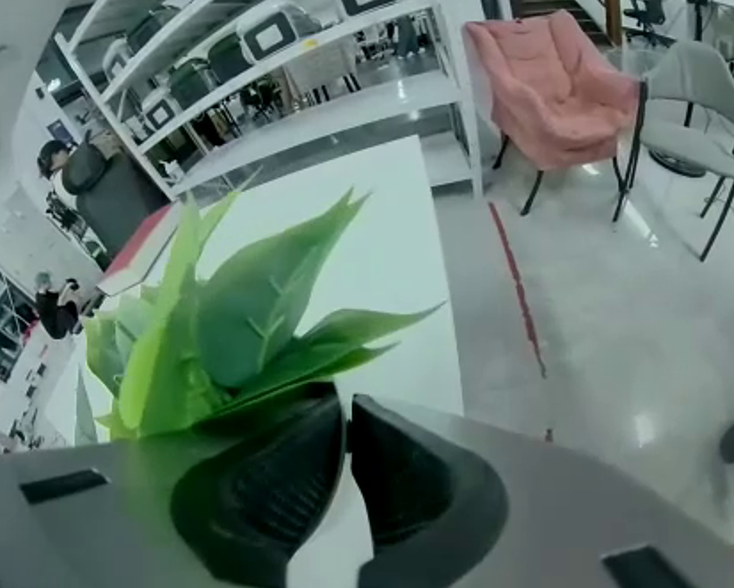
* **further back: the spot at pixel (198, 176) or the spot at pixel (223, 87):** spot at pixel (198, 176)
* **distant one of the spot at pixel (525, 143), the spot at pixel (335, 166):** spot at pixel (525, 143)
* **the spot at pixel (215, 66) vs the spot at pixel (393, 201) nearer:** spot at pixel (393, 201)
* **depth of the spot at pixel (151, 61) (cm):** 92.7
